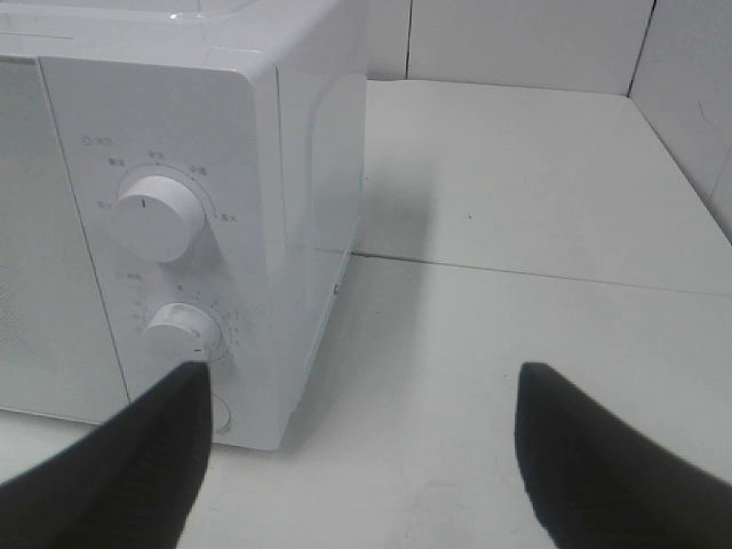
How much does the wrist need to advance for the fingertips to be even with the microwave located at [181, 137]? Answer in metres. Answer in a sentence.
To be level with the microwave located at [181, 137], the gripper must still advance 0.151 m.
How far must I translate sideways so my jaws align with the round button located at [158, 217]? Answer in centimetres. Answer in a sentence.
For the fingers to line up with the round button located at [158, 217], the hand should shift 9.0 cm left.
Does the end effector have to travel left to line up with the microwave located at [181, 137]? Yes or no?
Yes.
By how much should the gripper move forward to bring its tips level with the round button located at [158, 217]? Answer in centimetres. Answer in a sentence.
For the fingertips to be even with the round button located at [158, 217], the arm must advance 14.4 cm.
